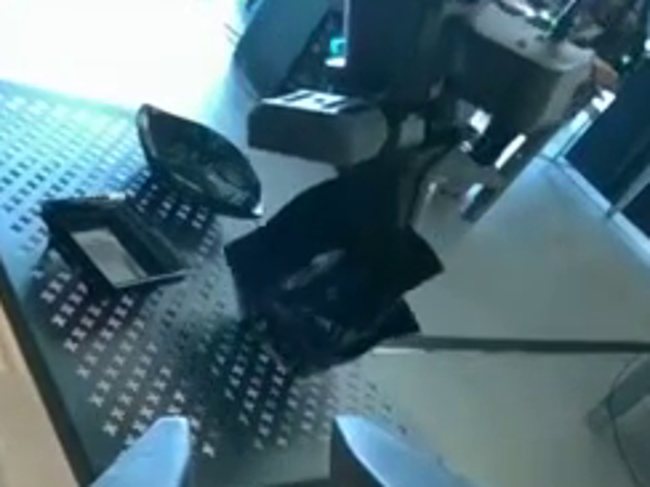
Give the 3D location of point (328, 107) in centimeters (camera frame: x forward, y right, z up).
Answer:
(38.6, 0.0, 5.8)

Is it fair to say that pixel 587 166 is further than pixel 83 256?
Yes

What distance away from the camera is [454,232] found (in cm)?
379.2

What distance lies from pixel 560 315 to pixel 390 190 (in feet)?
11.31

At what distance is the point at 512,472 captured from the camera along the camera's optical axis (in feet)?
8.39

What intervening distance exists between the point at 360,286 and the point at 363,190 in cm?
5.3

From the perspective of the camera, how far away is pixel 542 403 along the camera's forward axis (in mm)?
3007

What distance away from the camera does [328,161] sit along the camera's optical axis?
0.38 meters

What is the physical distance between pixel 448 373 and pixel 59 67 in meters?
1.63

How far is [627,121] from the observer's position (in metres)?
5.11

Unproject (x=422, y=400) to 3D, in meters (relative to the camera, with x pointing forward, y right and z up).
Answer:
(2.577, 0.276, -0.462)

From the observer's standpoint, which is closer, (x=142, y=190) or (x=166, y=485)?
(x=166, y=485)

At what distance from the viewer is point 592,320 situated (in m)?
3.90

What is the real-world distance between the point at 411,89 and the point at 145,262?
0.16 meters

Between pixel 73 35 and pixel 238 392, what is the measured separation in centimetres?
296.8

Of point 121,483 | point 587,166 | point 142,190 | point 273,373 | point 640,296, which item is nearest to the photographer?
point 121,483

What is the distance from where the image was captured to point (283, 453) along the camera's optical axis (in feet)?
1.38

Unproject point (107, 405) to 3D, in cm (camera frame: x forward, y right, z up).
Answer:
(37.2, -9.6, -7.2)

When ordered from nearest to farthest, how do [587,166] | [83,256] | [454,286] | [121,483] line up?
1. [121,483]
2. [83,256]
3. [454,286]
4. [587,166]

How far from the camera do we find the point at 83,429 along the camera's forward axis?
1.157 feet

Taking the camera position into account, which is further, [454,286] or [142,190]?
[454,286]

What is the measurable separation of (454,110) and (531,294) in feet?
11.22

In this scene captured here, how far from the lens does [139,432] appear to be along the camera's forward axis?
0.37m
